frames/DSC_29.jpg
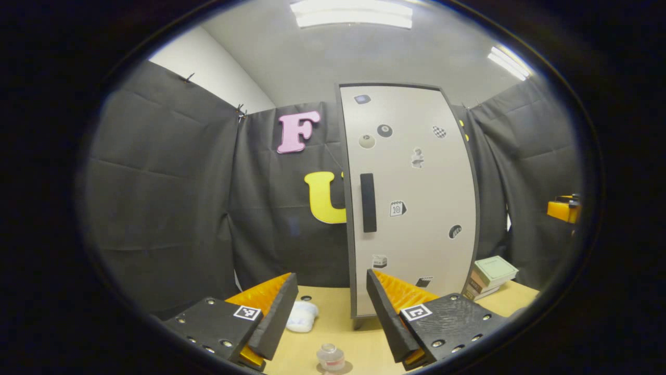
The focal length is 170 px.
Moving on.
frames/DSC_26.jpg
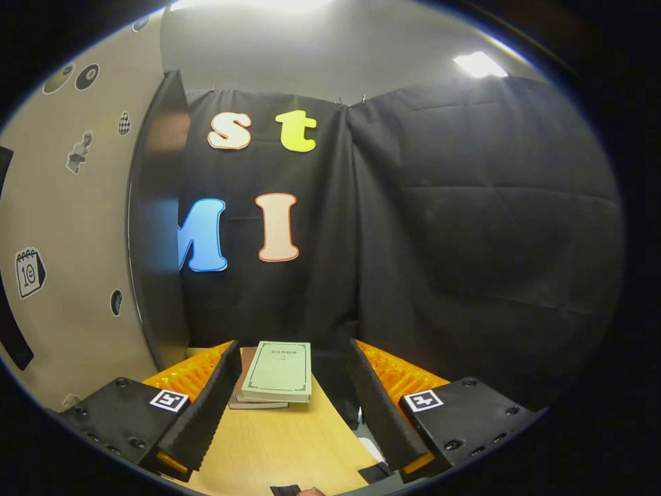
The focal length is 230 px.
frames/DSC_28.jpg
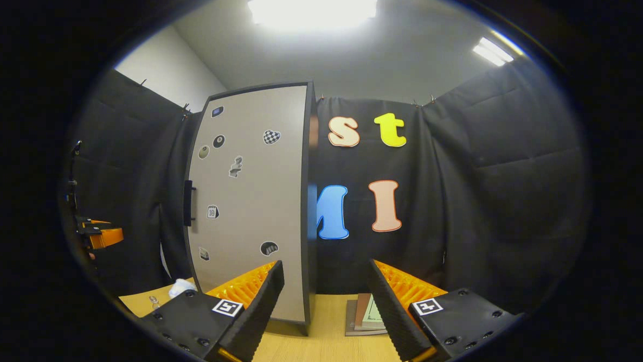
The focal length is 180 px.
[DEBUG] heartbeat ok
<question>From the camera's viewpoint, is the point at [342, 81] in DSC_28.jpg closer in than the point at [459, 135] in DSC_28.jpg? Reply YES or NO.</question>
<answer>NO</answer>
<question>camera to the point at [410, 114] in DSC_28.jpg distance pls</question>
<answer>95.3cm</answer>
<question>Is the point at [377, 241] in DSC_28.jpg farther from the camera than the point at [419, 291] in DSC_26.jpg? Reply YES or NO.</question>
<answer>YES</answer>
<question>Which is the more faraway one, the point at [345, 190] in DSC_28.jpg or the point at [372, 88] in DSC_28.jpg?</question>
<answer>The point at [372, 88] in DSC_28.jpg</answer>
